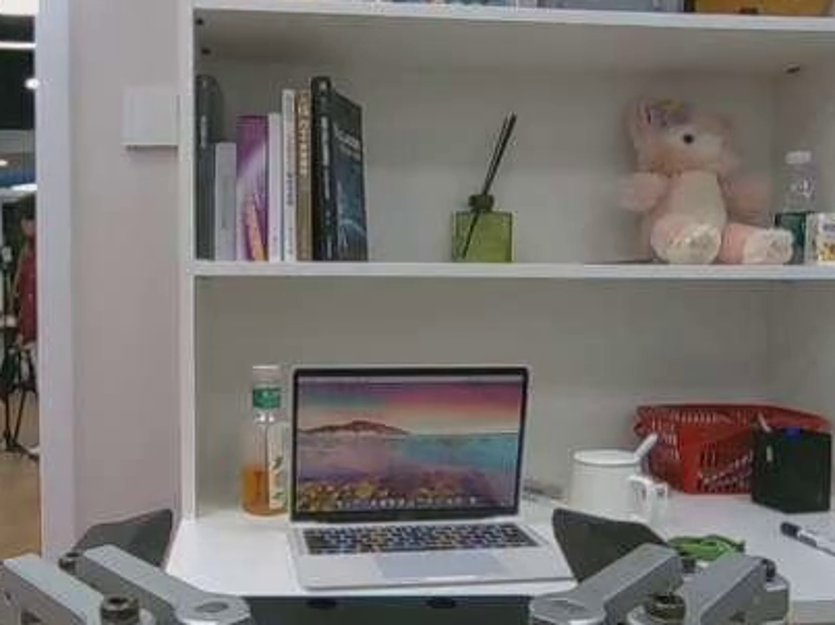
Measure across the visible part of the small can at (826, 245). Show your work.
True size ≈ 7.5 cm
Endpoints: (826, 214), (826, 265)
Size in pixels = 265 - 214 = 51 px
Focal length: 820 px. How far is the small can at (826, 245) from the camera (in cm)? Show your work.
Distance = focal length · true size / size in pixels = 820 · 7.5 / 51 = 120.6 cm
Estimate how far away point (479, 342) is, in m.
1.34
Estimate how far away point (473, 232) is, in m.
1.29
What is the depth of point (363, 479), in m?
1.02
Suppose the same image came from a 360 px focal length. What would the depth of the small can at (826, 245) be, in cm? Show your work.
Distance = focal length · true size / size in pixels = 360 · 7.5 / 51 = 52.9 cm
